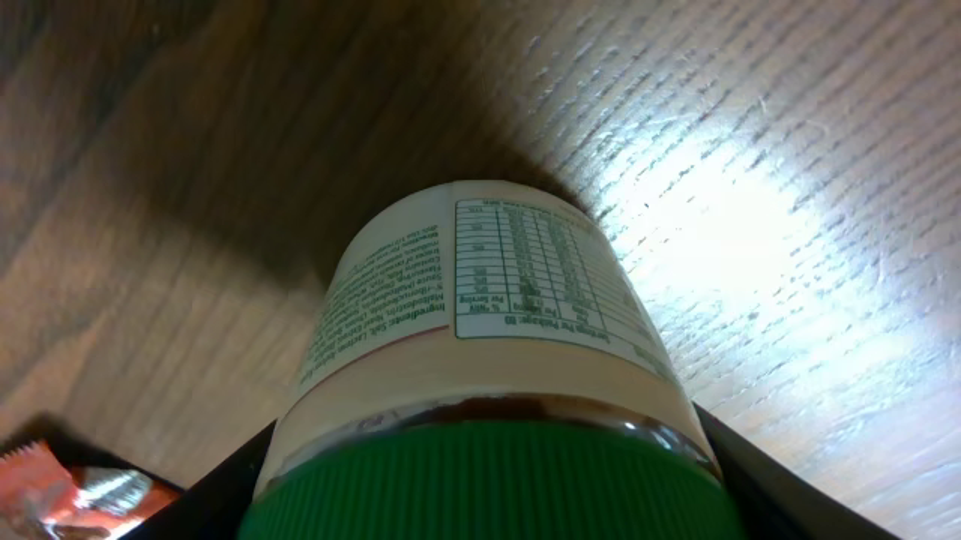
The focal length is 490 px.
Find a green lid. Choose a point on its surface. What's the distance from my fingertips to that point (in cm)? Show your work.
Where the fingertips would meet: pixel (475, 446), depth ≈ 9.5 cm
Green lid: pixel (508, 480), depth ≈ 4.8 cm
Forward = object depth - fingertip depth = 4.8 - 9.5 = -4.7 cm
Right of the fingertips ≈ 0.3 cm
Down from the fingertips ≈ -1.4 cm
Straight-line distance = √(forward² + right² + down²) = √((-4.7)² + 0.3² + (-1.4)²) = 4.9 cm
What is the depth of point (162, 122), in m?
0.092
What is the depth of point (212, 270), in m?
0.111
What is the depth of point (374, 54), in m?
0.086
